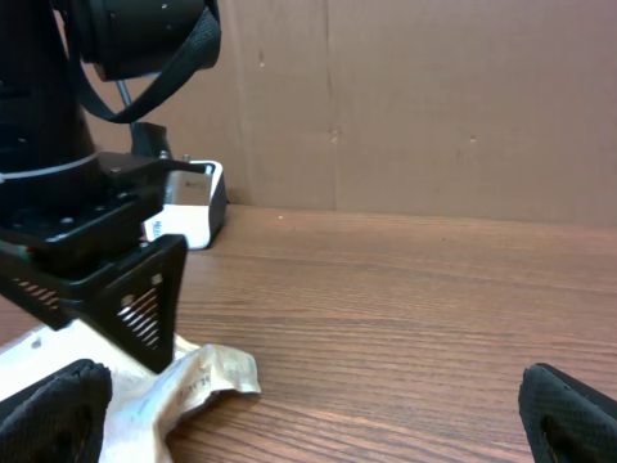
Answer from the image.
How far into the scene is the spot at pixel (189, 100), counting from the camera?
Roughly 66.5 centimeters

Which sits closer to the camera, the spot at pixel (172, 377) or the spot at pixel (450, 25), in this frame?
The spot at pixel (172, 377)

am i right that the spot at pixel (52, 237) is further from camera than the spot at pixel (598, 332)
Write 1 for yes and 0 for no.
0

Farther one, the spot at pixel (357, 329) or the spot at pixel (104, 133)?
The spot at pixel (104, 133)

